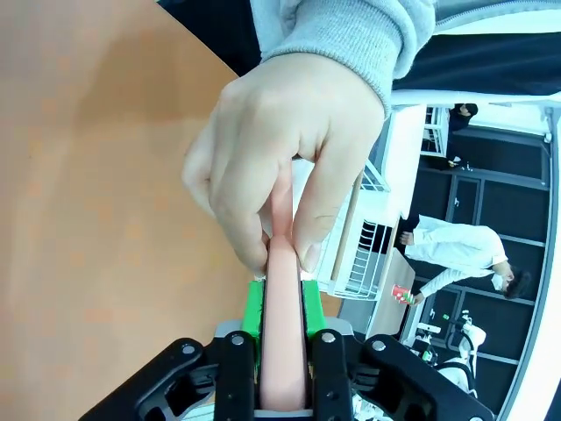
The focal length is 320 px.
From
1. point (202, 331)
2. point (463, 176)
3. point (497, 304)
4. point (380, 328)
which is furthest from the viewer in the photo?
point (463, 176)

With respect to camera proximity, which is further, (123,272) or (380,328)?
(380,328)

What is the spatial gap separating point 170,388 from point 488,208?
205.25 inches

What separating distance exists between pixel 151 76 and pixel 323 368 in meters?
0.40

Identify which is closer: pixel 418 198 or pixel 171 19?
pixel 171 19

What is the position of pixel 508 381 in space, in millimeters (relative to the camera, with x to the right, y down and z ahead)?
(3184, 2316, 3155)

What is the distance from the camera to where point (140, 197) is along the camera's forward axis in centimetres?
38.8

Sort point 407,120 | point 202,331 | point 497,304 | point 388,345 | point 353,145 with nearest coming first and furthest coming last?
point 388,345 → point 353,145 → point 202,331 → point 407,120 → point 497,304

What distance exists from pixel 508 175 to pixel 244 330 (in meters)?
5.36

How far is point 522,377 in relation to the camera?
2.96m

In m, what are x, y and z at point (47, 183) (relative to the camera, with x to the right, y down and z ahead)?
(-0.251, -0.034, 0.279)

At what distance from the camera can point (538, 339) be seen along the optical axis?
9.838ft

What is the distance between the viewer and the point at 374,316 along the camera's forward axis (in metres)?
1.75

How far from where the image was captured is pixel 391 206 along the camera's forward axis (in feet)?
3.02

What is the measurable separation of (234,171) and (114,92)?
0.27 meters

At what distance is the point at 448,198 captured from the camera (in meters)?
4.65

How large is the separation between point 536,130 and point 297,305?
5.53 metres

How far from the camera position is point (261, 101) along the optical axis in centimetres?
15.3

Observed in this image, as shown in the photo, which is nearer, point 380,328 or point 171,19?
point 171,19

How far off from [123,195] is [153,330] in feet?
0.68

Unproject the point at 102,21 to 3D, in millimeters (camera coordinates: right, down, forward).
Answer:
(-210, -230, 286)

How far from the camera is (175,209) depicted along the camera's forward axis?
17.29 inches

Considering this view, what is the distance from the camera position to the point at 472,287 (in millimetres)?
3927
